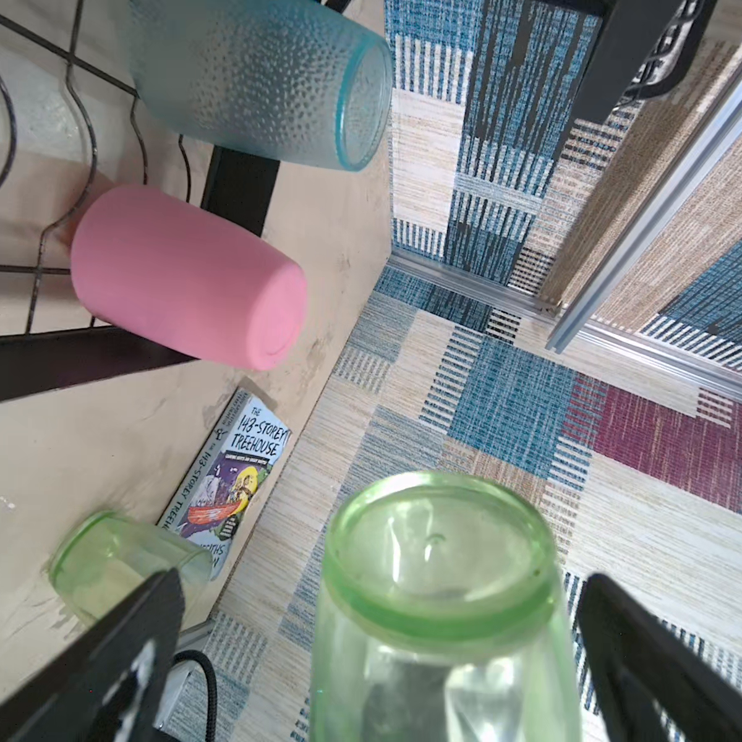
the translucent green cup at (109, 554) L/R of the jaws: left
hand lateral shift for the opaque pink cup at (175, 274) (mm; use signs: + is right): -101
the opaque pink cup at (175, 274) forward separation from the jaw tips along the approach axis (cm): 13.5
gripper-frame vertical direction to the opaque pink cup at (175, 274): up
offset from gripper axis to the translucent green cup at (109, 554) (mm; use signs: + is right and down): [-200, 167]
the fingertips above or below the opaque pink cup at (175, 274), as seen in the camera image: below
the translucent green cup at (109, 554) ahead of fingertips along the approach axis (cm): 14.8
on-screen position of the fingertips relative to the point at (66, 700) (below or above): above
